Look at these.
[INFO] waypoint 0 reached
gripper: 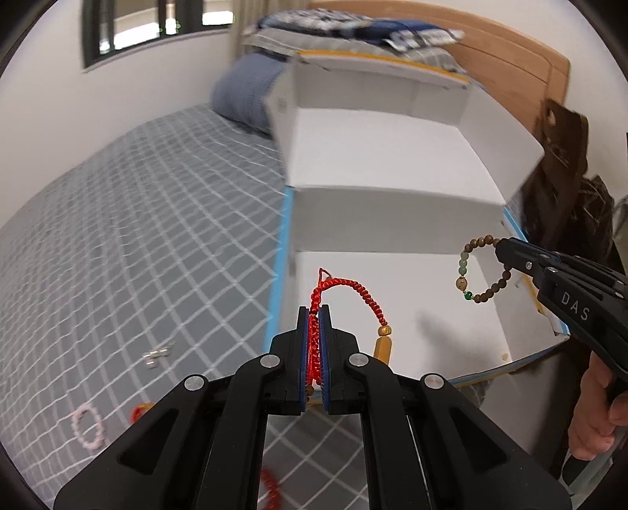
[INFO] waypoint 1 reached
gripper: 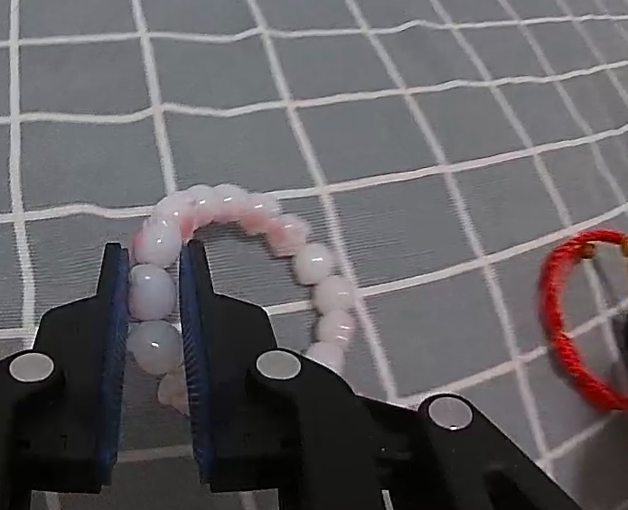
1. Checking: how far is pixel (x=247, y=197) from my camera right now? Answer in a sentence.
The camera sees pixel (x=247, y=197) at a depth of 16.9 cm.
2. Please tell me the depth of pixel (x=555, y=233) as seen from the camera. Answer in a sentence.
Pixel (x=555, y=233) lies at roughly 20.8 cm from the camera.
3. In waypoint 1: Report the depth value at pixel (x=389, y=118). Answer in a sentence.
Seen from the camera, pixel (x=389, y=118) lies at a depth of 20.7 cm.
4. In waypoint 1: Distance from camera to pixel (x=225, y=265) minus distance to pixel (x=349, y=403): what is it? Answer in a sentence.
The depth of pixel (x=225, y=265) exceeds that of pixel (x=349, y=403) by 9.2 cm.
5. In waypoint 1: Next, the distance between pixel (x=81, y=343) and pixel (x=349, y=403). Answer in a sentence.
The real-world distance between pixel (x=81, y=343) and pixel (x=349, y=403) is approximately 4.0 cm.
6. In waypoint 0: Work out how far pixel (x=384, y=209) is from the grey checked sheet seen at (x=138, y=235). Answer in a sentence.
The distance separating pixel (x=384, y=209) and the grey checked sheet seen at (x=138, y=235) is roughly 46.8 cm.
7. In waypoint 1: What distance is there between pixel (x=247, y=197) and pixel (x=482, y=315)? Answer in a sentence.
A string stretched from pixel (x=247, y=197) to pixel (x=482, y=315) would measure 8.9 cm.
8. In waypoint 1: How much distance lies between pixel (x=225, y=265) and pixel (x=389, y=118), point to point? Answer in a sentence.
The direct distance between pixel (x=225, y=265) and pixel (x=389, y=118) works out to 8.8 cm.
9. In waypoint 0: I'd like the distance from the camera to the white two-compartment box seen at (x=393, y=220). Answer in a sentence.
The camera sees the white two-compartment box seen at (x=393, y=220) at a depth of 32.2 cm.
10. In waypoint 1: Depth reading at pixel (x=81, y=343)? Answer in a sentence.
Looking through the camera, pixel (x=81, y=343) is about 7.7 cm away.
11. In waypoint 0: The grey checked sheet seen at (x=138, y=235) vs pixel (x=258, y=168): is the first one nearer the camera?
yes
